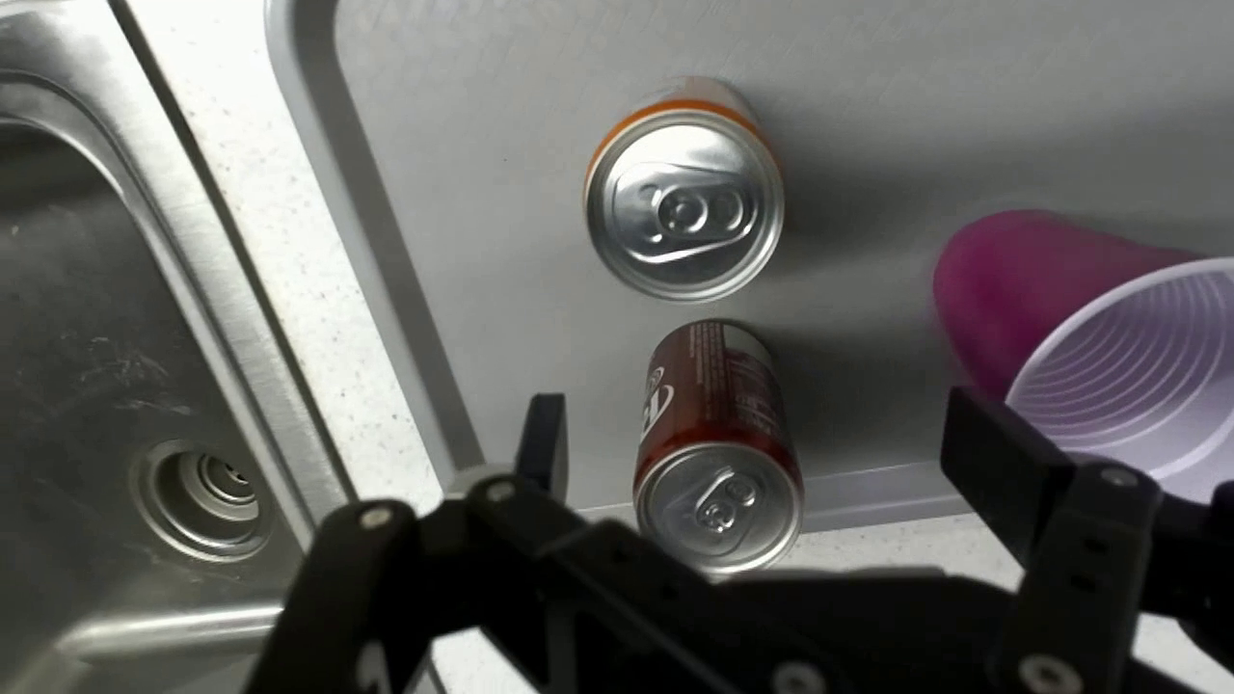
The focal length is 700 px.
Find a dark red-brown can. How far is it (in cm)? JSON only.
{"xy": [712, 415], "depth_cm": 23.1}
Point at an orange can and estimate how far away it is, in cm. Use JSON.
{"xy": [684, 202], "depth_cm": 18.9}
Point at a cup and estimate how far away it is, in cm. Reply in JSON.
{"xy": [1041, 299], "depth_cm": 19.8}
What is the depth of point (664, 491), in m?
0.228
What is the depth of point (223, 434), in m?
0.527
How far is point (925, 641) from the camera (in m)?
0.083
